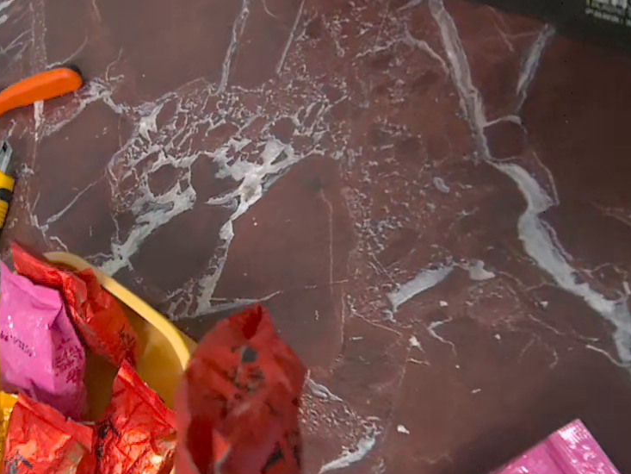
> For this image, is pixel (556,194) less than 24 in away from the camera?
Yes.
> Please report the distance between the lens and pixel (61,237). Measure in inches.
Along the camera's viewing axis, pixel (61,237) is 15.9 in out.
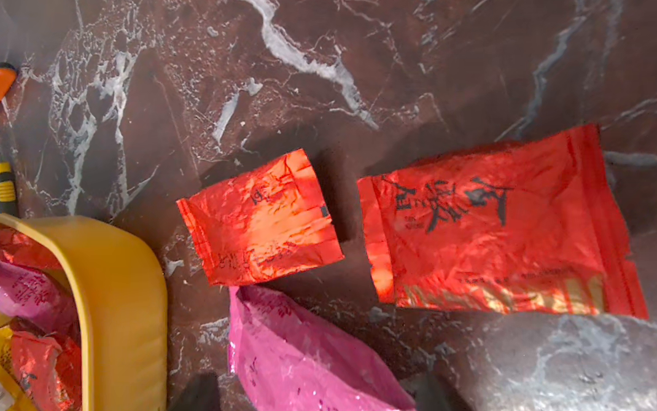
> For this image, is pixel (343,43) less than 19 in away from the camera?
Yes.
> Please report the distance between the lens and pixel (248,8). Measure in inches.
Along the camera's viewing axis, pixel (248,8) is 8.9 in out.
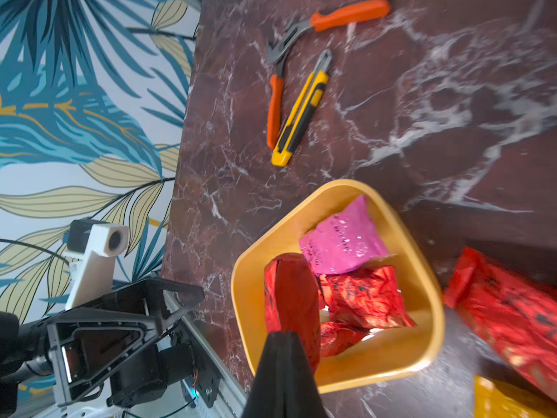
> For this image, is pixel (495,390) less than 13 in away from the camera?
Yes.
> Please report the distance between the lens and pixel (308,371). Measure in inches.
Along the camera's viewing axis, pixel (308,371) is 2.9 in out.
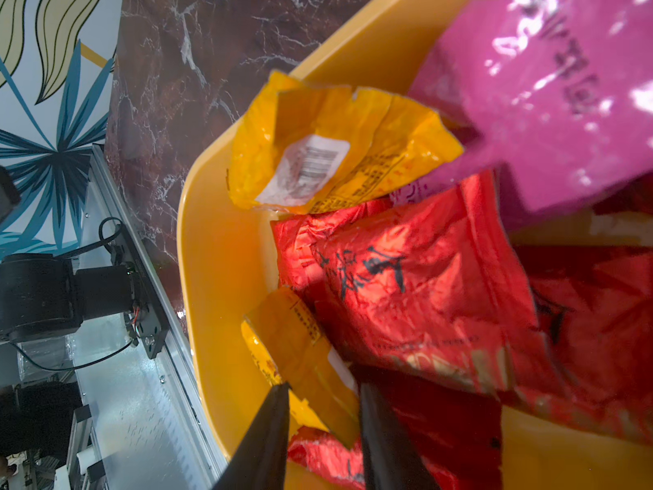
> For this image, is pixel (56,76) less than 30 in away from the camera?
Yes.
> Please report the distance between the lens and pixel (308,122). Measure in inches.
Along the camera's viewing axis, pixel (308,122) is 2.8 in out.
